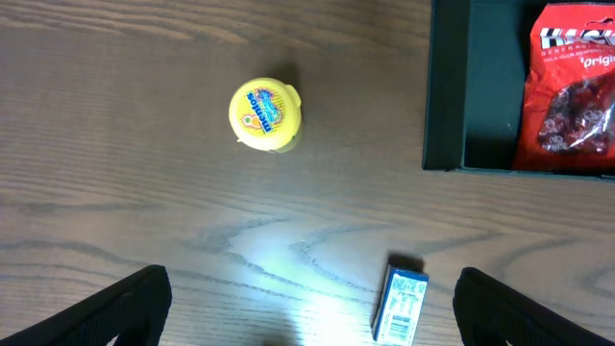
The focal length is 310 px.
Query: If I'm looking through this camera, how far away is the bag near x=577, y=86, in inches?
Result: 11.1
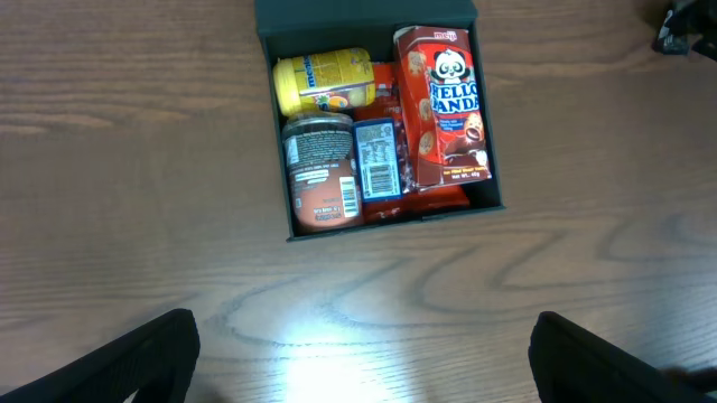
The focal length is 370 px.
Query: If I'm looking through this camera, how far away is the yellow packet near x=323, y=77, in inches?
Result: 13.0
